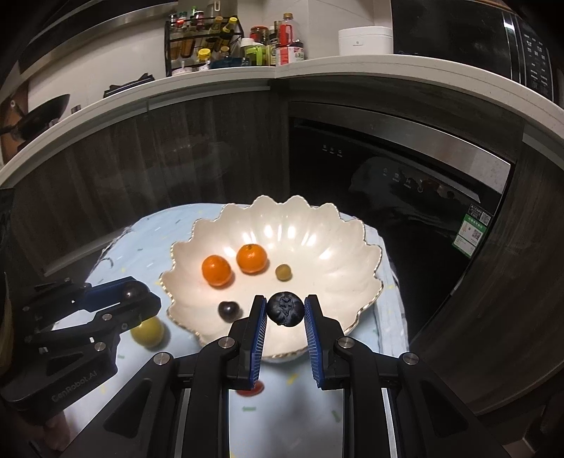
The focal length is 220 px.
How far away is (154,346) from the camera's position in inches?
8.98

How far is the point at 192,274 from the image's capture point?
293mm

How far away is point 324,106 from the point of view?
0.434 meters

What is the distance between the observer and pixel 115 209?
1.603ft

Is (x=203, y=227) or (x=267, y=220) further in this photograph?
(x=267, y=220)

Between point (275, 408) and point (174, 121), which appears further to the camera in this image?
point (174, 121)

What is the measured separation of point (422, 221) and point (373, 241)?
10.7 cm

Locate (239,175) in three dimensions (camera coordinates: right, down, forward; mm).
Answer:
(-139, -214, 658)

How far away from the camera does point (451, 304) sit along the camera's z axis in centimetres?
31.5

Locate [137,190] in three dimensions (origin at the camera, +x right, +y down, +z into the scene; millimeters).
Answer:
(-416, -152, 504)

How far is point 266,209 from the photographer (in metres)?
0.376

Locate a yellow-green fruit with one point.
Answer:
(149, 331)

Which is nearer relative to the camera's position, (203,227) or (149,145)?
(203,227)

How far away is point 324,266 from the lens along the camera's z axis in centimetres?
32.3

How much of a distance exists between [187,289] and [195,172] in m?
0.428

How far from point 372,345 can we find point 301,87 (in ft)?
1.953

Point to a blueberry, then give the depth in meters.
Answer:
(286, 308), 0.113 meters

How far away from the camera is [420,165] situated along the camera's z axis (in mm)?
302

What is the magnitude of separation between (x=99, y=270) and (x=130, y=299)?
0.340 m
